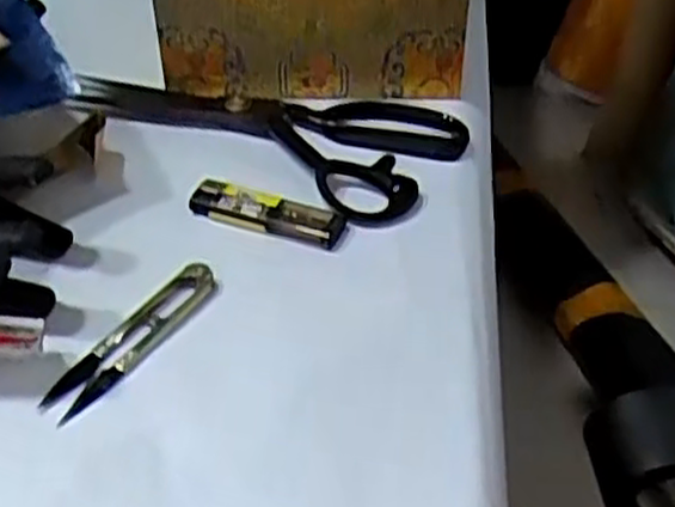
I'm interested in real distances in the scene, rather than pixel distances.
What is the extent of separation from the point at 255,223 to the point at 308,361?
9.4 centimetres

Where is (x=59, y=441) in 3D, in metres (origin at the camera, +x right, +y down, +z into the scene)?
(-0.115, 0.077, 0.381)

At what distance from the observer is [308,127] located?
549mm

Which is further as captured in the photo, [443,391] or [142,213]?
[142,213]

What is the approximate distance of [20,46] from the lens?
47.5 centimetres

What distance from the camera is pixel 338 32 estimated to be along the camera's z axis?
0.548 metres

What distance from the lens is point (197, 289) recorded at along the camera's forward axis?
446 mm

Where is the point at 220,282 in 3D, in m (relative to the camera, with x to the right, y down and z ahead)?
(-0.058, 0.014, 0.459)

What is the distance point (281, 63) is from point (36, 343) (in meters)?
0.238

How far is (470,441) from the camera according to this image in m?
0.408

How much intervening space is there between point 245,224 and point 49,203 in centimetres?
10.4

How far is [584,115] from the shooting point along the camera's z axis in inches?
73.63

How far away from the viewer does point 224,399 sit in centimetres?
40.6

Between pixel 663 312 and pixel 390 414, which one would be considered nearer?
pixel 390 414

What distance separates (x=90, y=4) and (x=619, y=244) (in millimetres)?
1017

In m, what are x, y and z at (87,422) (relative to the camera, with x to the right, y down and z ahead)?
(-0.105, 0.071, 0.388)

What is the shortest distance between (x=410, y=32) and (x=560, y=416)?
807mm

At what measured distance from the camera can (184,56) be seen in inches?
21.80

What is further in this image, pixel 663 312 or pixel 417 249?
pixel 663 312

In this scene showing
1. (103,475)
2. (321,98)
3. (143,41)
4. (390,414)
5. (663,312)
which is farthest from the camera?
(663,312)

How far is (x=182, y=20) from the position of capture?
0.541m

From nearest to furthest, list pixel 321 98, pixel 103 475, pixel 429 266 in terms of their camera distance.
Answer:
1. pixel 103 475
2. pixel 429 266
3. pixel 321 98

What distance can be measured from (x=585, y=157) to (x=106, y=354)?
131.8 centimetres
